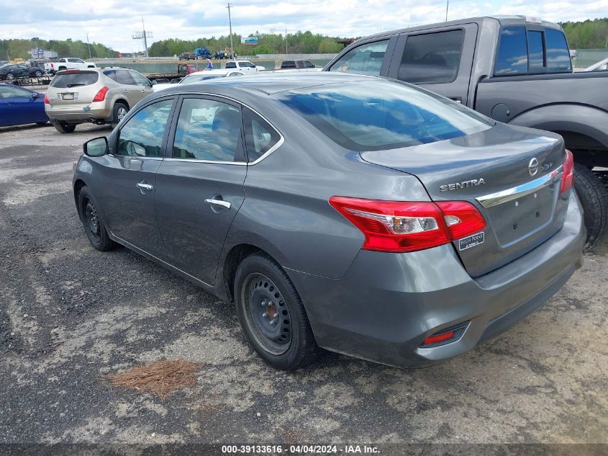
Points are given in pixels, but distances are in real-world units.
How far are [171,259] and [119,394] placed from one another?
1.12 metres

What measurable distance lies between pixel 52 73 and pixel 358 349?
57.1 metres

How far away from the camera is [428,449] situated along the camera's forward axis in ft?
7.93

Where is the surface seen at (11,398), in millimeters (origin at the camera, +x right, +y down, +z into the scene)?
(-1659, 964, 2949)

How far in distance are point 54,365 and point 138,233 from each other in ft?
4.04

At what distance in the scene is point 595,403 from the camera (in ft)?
8.74

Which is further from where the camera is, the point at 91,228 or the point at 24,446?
the point at 91,228

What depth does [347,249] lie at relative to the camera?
2.39 m

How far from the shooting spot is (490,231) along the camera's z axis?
244 cm

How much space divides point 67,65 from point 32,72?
746 centimetres

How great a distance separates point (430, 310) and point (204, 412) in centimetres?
134

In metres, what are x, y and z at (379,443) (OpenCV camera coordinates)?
(0.36, 1.03, 2.47)

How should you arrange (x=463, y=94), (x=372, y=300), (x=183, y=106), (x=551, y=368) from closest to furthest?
1. (x=372, y=300)
2. (x=551, y=368)
3. (x=183, y=106)
4. (x=463, y=94)

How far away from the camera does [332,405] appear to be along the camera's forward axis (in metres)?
2.77

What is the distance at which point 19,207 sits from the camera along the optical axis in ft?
23.2

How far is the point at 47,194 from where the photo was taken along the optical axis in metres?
7.81

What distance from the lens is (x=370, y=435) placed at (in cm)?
253

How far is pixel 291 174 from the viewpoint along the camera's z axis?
2.71 meters

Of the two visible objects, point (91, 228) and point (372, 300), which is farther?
point (91, 228)

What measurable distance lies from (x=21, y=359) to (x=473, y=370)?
282 centimetres

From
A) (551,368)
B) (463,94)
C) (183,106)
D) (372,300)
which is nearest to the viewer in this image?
(372,300)

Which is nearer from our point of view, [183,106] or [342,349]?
[342,349]

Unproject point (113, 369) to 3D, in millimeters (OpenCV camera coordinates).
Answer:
(-1172, 872, 3193)
